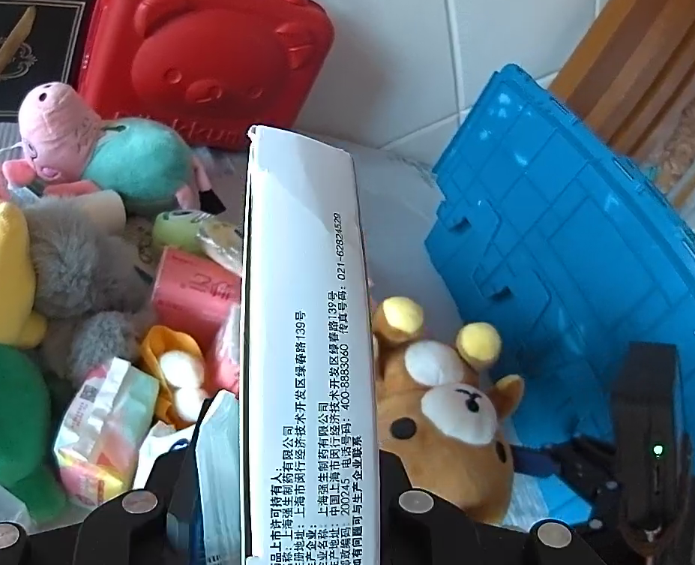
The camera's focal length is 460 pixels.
Who is nearer to the camera, the white box at (307, 365) or the surface at (538, 301)? Format: JSON

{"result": "white box at (307, 365)"}

Estimate how far the white box at (307, 365) lies from the surface at (88, 179) in the physical scene. [mm] No need to be exact. Format: JSON

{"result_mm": 384}

How far is the surface at (271, 486) away from the surface at (423, 130), in mm? No need to be exact. Format: JSON

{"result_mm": 962}

What depth would a depth sensor at the camera report for the surface at (88, 179), in mm? No need to be exact. Format: JSON

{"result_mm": 370}

